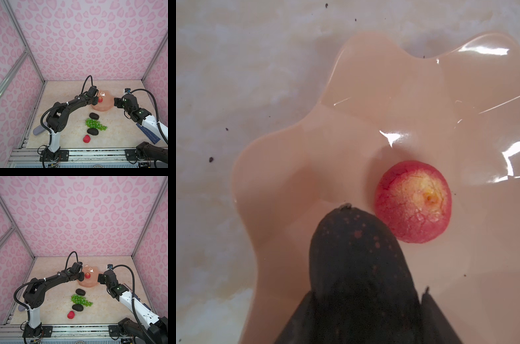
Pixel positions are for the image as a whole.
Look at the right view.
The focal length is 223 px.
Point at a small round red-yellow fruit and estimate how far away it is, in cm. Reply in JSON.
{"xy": [412, 202], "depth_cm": 13.6}
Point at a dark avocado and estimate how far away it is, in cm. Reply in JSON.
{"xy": [356, 262], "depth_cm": 8.2}
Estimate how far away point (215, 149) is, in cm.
17.7
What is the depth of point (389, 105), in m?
0.162
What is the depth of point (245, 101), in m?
0.187
